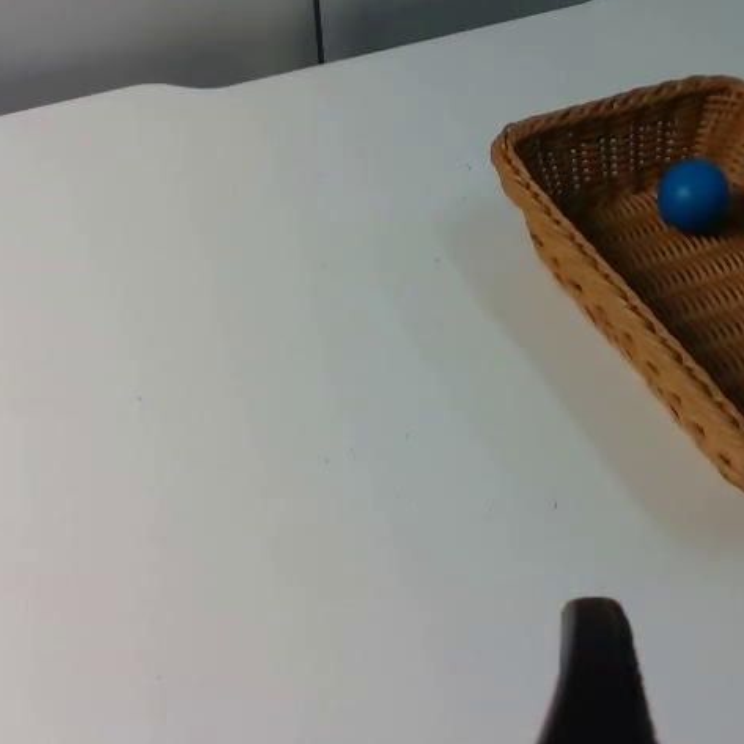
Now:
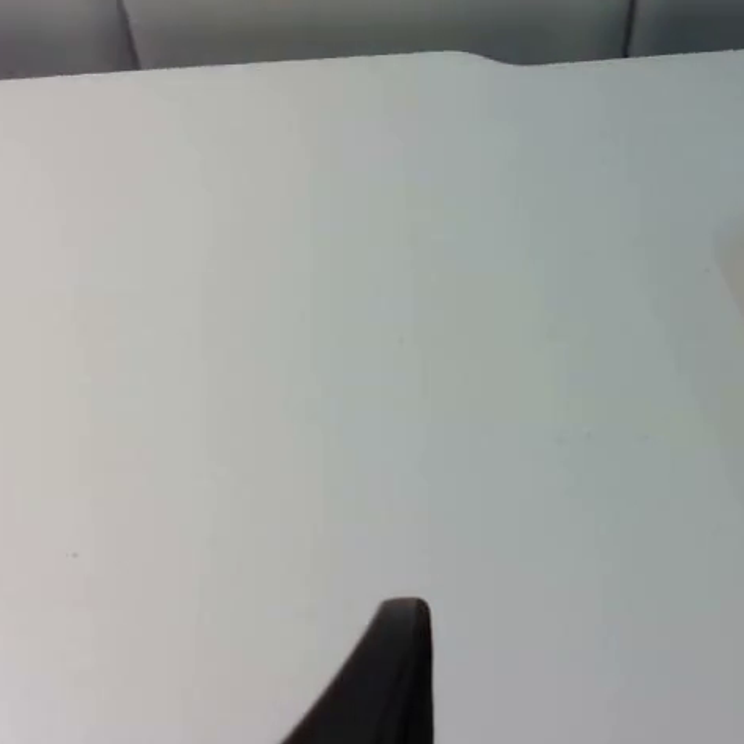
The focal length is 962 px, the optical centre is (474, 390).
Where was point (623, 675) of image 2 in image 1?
[430, 670]
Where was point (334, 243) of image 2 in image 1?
[46, 305]
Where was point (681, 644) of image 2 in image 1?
[479, 624]
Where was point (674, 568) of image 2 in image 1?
[459, 553]
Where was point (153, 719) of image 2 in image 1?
out of view
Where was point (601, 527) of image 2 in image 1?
[383, 532]
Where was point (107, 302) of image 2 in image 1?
out of view
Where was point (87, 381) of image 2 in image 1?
out of view
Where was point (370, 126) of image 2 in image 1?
[62, 176]
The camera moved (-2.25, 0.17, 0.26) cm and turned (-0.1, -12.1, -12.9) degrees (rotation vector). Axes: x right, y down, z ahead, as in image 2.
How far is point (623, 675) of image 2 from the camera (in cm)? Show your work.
In image 1: (430, 670)
Lens distortion: small
Without the rotation = (430, 670) rotated by (0.1, 12.1, 12.9) degrees = (571, 676)
Shift in x = 571 - 623 = -52 px
Pixels from centre = 571 - 474 = 97 px
Depth = (focal length * move right - pixels from centre * move ahead) / shift = (962 * (-2.25) - 97 * 0.26) / (-52) = (-2164.5 - 25.22) / (-52) = -2189.72 / (-52) = 42.1 cm
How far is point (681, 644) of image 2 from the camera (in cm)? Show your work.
In image 1: (479, 624)
Lens distortion: small
Without the rotation = (479, 624) rotated by (0.1, 12.1, 12.9) degrees = (630, 645)
Shift in x = 630 - 681 = -51 px
Pixels from centre = 630 - 474 = 156 px
Depth = (focal length * move right - pixels from centre * move ahead) / shift = (962 * (-2.25) - 156 * 0.26) / (-51) = (-2164.5 - 40.56) / (-51) = -2205.06 / (-51) = 43.2 cm
